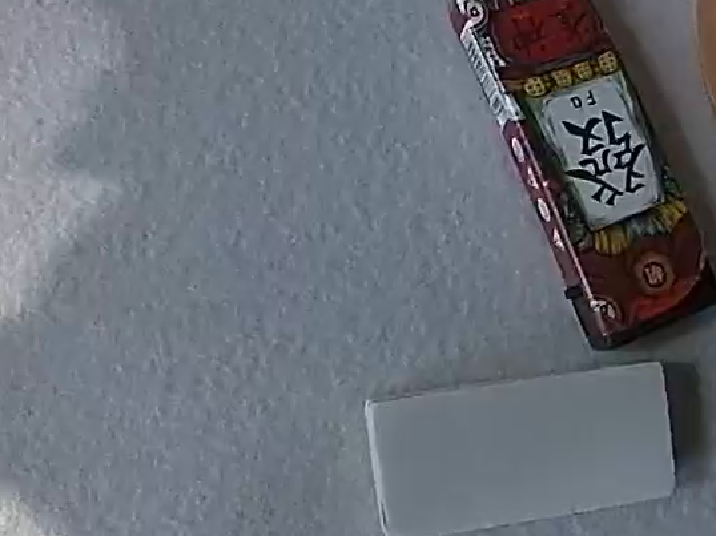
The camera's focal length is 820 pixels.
1. Next: overall length of the white rectangular block near <459, 459>. Use cm.
5.8cm.
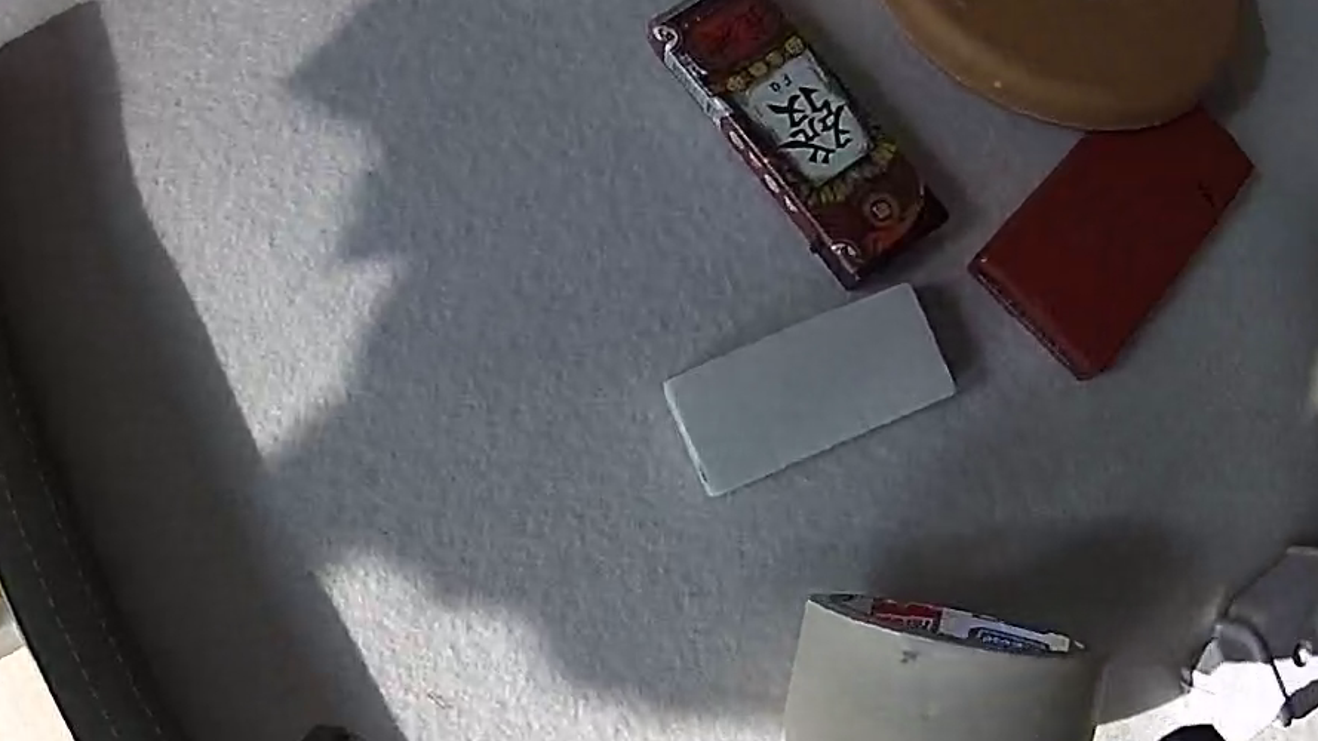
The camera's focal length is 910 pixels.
2. Next: overall length of the white block near <854, 369>. Use cm.
5.4cm.
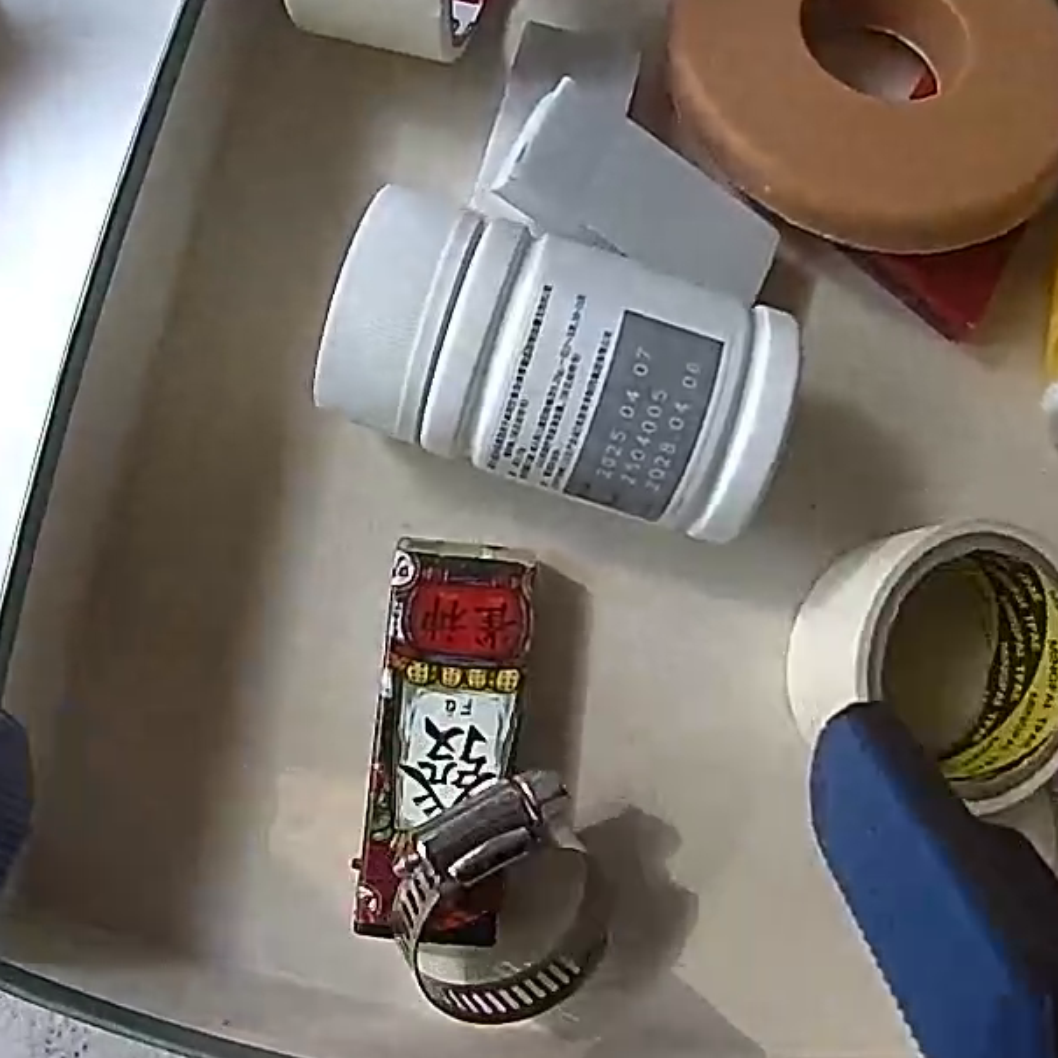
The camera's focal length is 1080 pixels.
3. Next: overall length of the white bottle near <578, 372>. Use cm.
6.5cm.
